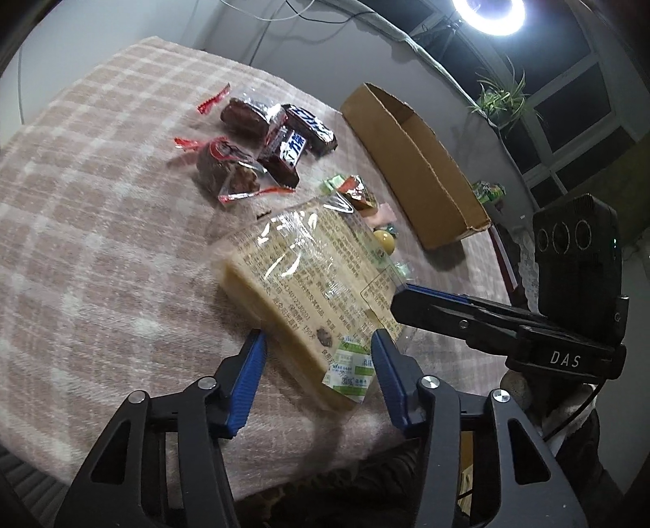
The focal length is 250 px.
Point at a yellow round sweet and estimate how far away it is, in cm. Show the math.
Position in the image: (389, 239)
Endpoints: (379, 230), (393, 251)
Apparent size = √((393 - 379)² + (251 - 230)²) = 25 px
True size ≈ 2.2 cm
Depth = focal length × true size / apparent size = 250 × 2.2 / 25 = 22.0 cm
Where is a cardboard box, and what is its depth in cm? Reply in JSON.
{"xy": [441, 206], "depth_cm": 24.3}
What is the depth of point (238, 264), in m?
0.106
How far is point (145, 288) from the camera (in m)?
0.106
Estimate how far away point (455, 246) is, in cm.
35.0
